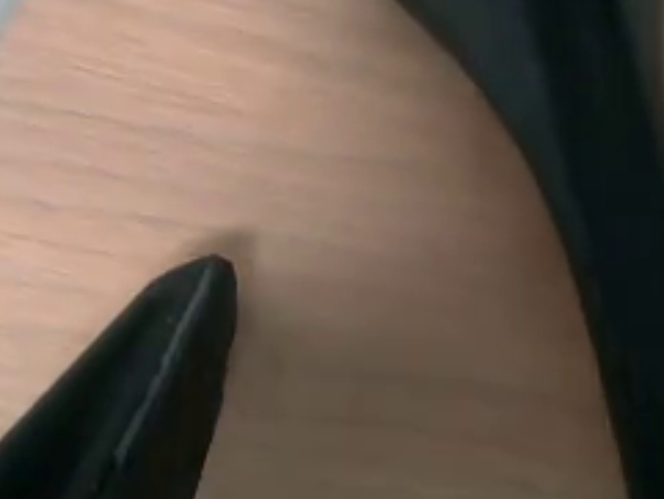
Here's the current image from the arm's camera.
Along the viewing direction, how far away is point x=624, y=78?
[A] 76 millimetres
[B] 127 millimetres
B
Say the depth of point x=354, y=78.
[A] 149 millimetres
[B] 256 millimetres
A
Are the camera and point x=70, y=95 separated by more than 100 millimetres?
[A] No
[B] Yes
B
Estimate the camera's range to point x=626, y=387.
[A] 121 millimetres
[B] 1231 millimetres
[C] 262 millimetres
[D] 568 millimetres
A
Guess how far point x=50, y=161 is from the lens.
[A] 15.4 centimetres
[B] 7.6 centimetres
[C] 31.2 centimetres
A
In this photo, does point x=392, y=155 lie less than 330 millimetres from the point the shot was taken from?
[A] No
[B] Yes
B
